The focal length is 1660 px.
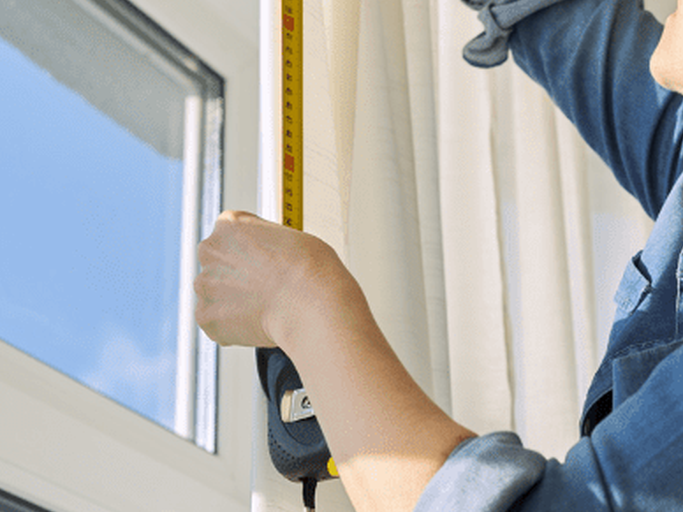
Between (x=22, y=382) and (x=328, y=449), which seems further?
(x=22, y=382)

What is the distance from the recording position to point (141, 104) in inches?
88.5

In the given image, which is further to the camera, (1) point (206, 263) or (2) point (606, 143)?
(2) point (606, 143)

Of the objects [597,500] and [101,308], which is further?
[101,308]

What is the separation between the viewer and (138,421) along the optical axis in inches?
77.9

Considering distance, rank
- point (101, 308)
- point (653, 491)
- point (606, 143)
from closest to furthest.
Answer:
point (653, 491) < point (606, 143) < point (101, 308)

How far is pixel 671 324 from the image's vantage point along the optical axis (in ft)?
4.07

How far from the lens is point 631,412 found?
925 millimetres

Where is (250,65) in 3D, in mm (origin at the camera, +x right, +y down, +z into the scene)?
(-128, -272, 2390)

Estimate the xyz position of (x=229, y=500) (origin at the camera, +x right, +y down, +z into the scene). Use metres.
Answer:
(-0.13, 0.30, 2.10)

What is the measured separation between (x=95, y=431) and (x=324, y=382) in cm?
88

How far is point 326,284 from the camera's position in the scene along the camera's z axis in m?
1.13

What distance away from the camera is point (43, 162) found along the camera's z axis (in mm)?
2010

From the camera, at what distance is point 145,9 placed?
89.3 inches

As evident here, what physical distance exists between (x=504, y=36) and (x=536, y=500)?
0.85 m

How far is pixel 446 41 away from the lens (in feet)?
6.64

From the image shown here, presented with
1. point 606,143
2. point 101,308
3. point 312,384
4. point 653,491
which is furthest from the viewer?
point 101,308

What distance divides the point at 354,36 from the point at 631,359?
2.31ft

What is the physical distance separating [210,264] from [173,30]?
112cm

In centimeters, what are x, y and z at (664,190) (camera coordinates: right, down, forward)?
(33, -6, 165)

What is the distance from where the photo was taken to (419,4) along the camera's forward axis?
74.5 inches

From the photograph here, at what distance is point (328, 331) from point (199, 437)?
1097 mm

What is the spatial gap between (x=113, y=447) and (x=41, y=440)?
13 cm
